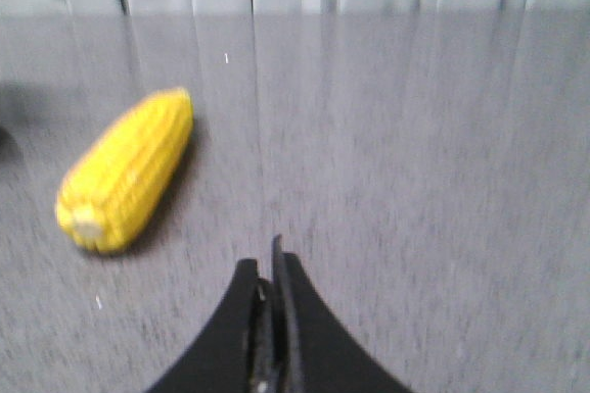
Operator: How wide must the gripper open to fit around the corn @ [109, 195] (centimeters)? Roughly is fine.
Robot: The corn @ [109, 195]: about 5 centimeters.
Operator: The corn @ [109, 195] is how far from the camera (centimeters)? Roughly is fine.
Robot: Close to 28 centimeters.
